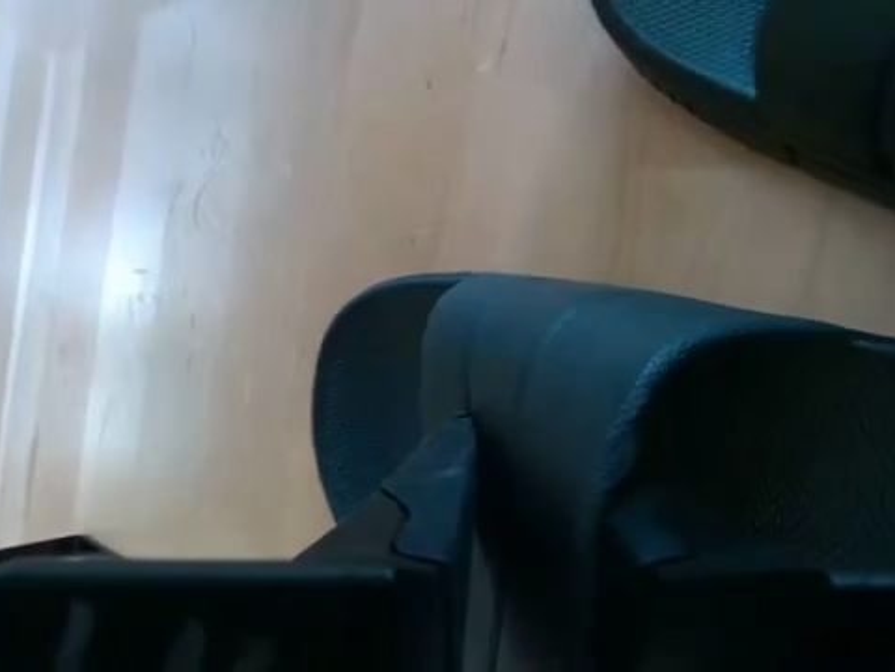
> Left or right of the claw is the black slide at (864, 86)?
Right
